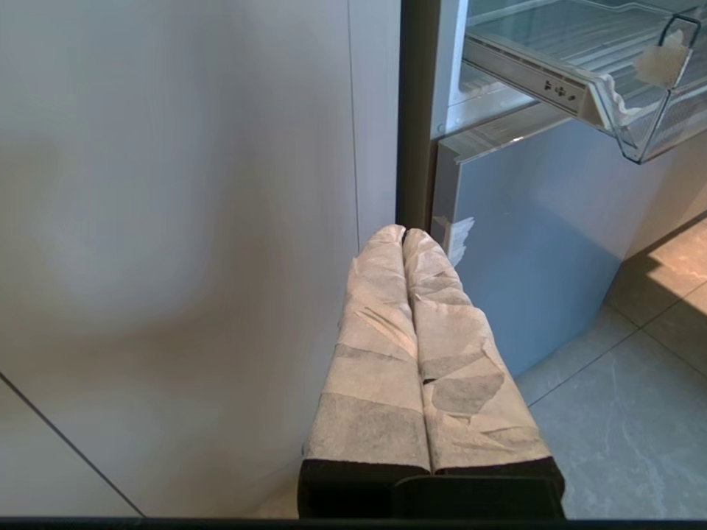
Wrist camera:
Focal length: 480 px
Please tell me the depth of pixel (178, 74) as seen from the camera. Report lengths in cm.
Around 43.7 centimeters.
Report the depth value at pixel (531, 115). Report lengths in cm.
Approximately 67.5 centimeters.
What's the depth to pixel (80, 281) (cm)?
Roughly 51.3 centimeters from the viewpoint.
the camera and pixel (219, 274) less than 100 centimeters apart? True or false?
true
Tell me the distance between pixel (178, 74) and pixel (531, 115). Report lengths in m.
About 0.471 meters apart.
